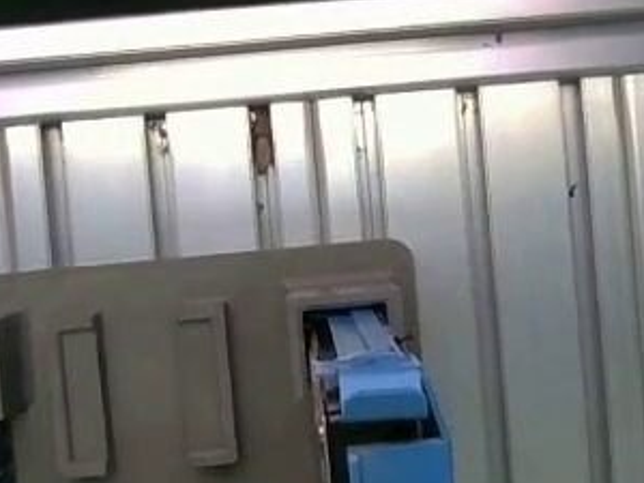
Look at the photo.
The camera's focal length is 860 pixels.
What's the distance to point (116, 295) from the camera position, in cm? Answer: 31.9 cm
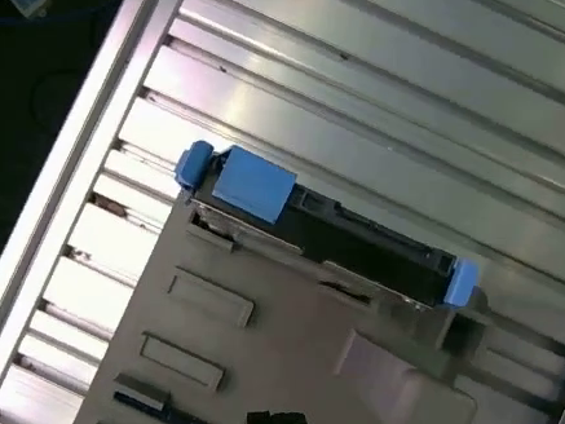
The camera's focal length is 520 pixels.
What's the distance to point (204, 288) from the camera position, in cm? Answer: 32.5 cm
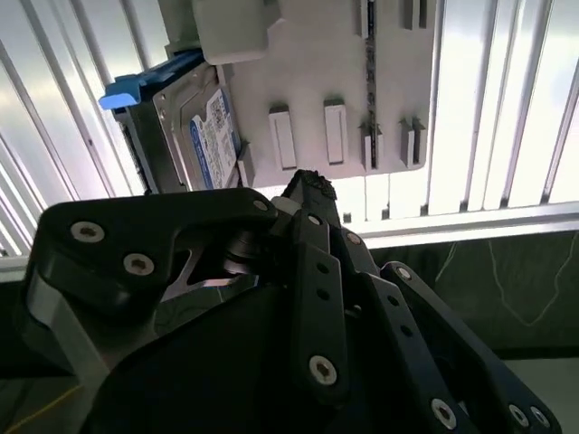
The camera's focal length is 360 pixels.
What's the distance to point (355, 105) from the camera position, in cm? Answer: 30.7 cm
